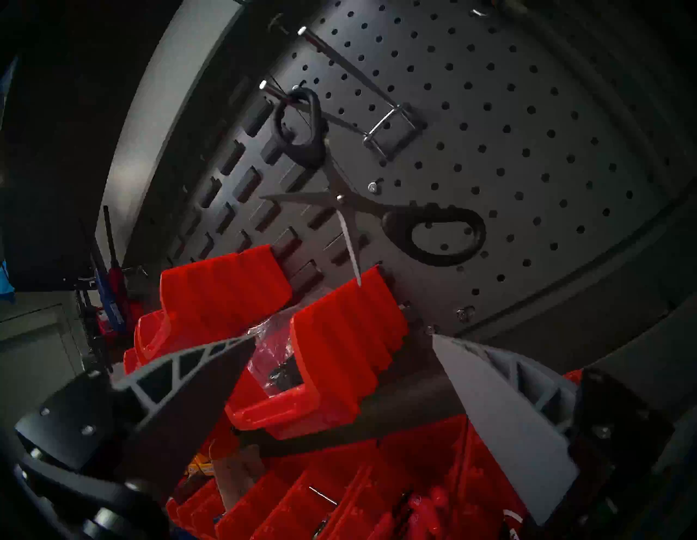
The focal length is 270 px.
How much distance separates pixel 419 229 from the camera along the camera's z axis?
0.830 feet

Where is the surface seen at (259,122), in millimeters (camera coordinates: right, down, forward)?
(-108, -187, 323)

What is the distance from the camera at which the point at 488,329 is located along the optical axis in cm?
23.9

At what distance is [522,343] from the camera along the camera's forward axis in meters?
0.226

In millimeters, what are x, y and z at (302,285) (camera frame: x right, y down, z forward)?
(-52, 22, 332)

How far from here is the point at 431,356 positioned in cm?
27.3

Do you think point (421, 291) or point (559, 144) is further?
point (421, 291)

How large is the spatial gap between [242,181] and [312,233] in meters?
0.133

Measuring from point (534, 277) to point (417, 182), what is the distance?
0.134 meters

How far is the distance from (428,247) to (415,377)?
0.478 ft

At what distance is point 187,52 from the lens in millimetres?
526

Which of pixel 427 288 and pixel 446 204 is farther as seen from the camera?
pixel 427 288

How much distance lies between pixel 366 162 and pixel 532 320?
0.713 feet

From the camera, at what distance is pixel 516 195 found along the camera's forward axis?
0.206m

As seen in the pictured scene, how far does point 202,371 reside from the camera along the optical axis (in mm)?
76

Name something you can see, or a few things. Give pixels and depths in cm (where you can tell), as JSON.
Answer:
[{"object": "wire hook", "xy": [285, 97]}, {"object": "red bin", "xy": [340, 339], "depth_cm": 17.2}, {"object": "pegboard", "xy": [528, 131], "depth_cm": 19.1}]

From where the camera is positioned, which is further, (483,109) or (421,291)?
(421,291)

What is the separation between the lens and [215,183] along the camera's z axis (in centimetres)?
38.6
